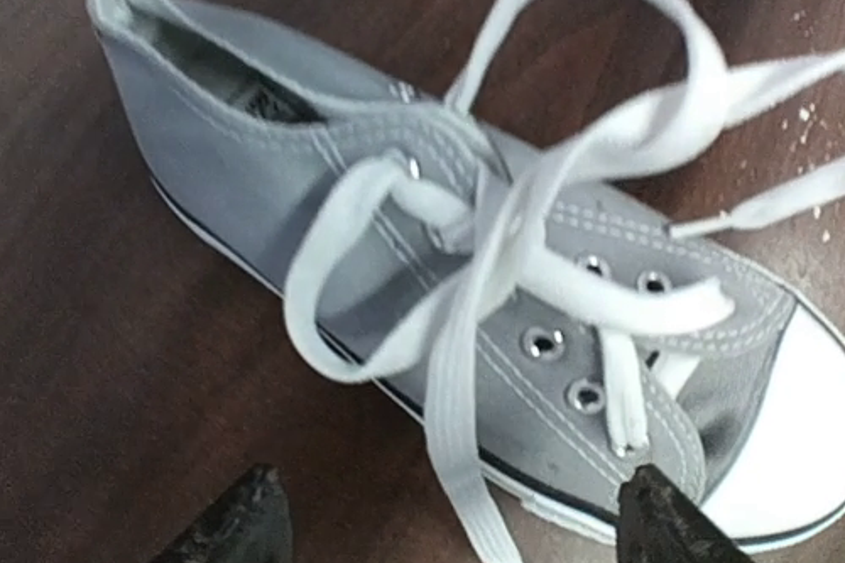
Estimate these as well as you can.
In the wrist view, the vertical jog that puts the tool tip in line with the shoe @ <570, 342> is 11 mm up.
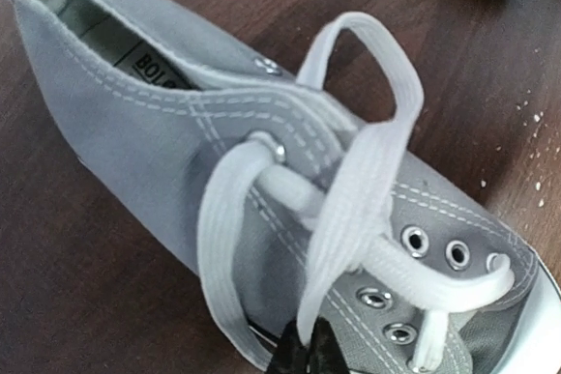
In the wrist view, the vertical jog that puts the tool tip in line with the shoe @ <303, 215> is 53 mm up.
